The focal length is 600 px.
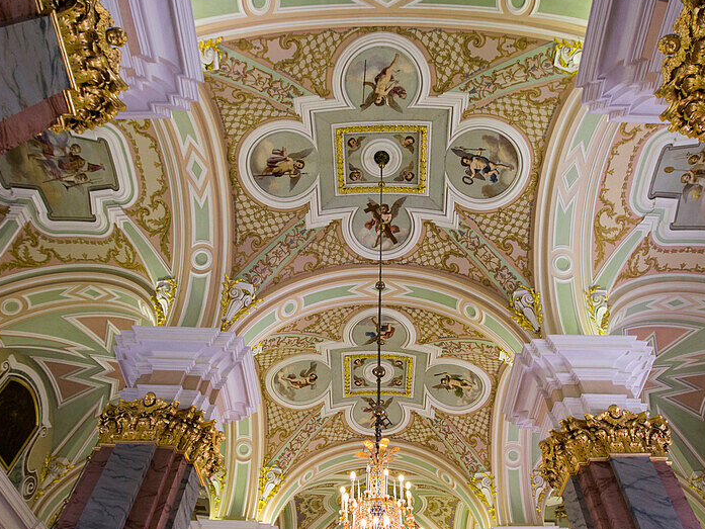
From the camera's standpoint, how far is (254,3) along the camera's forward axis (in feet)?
21.6

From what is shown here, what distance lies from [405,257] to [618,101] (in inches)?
183

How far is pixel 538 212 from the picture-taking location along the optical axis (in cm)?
798

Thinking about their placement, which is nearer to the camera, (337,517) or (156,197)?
(156,197)

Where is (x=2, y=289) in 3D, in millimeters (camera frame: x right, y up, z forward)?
(-4830, -361, 8588)

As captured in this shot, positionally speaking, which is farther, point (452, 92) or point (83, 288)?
point (83, 288)

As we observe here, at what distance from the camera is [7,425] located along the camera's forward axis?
9.84 meters

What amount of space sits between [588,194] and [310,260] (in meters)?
3.98

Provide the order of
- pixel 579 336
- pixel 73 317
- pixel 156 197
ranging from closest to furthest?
1. pixel 579 336
2. pixel 156 197
3. pixel 73 317

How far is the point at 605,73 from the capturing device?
4733 millimetres

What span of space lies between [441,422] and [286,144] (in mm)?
6380

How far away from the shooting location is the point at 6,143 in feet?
10.5

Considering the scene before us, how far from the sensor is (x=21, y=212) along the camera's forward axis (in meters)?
8.18

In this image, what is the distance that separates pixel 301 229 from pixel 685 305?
5722 mm

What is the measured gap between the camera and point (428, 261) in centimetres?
906

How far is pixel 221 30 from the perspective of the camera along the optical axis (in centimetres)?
672

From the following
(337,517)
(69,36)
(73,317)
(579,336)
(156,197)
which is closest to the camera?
(69,36)

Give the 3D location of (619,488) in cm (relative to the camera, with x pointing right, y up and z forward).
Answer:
(243, -203, 530)

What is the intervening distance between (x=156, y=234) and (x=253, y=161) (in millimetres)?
1613

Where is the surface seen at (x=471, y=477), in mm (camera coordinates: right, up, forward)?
(2287, -4083, 11282)

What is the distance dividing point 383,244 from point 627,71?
194 inches

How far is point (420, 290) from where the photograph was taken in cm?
924
